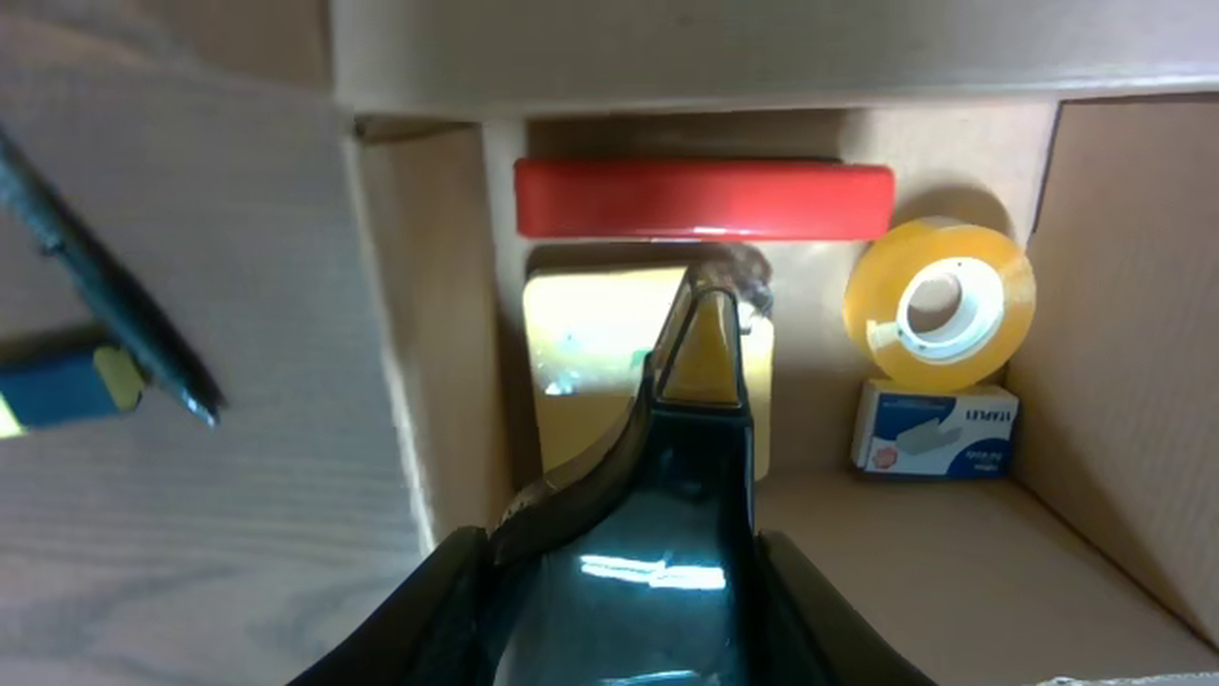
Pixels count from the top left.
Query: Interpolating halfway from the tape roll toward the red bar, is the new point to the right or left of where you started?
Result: left
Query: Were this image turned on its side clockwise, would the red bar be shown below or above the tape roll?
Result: above
